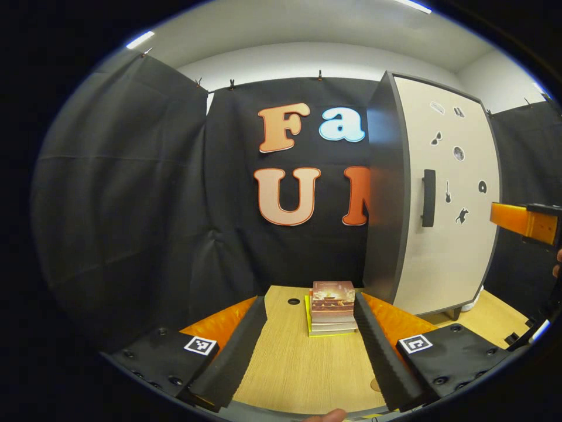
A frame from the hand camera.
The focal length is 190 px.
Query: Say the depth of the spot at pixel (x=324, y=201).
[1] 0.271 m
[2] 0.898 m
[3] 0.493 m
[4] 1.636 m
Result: 2
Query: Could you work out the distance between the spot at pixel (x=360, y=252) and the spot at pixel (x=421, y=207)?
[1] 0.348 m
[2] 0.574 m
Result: 2
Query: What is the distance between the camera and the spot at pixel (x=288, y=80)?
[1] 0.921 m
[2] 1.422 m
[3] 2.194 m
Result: 1
